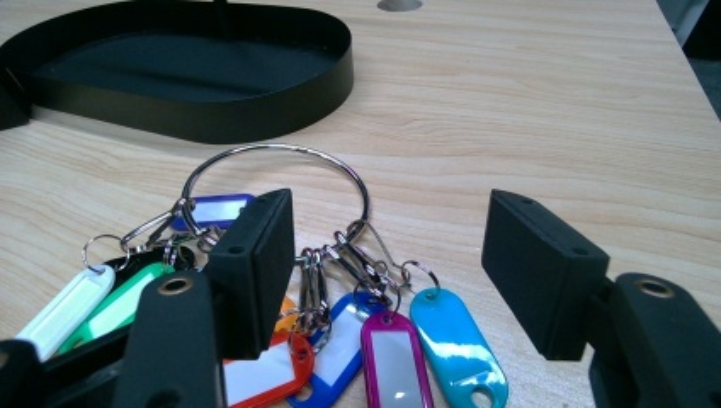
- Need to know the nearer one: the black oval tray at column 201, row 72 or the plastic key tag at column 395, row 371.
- Pretty sure it's the plastic key tag.
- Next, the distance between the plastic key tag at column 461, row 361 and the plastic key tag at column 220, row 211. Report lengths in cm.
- Straight line: 12.8 cm.
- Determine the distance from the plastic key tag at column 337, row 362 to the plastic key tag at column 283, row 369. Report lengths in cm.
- Looks like 1.8 cm.
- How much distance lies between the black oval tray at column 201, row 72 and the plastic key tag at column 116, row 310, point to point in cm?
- That's roughly 22.4 cm.
